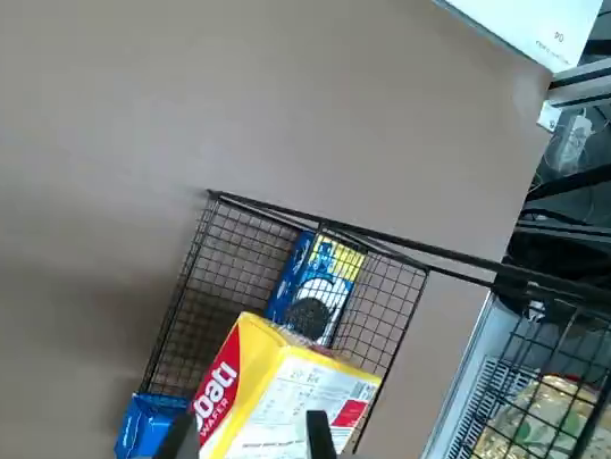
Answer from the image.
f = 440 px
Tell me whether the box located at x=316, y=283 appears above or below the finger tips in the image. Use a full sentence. In the image, the box located at x=316, y=283 is above the finger tips.
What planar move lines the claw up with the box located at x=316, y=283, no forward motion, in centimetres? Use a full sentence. Pointing the fingers straight at the box located at x=316, y=283 calls for a shift of 4.7 centimetres to the right and 1.0 centimetres up.
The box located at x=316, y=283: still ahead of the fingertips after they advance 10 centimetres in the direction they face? yes
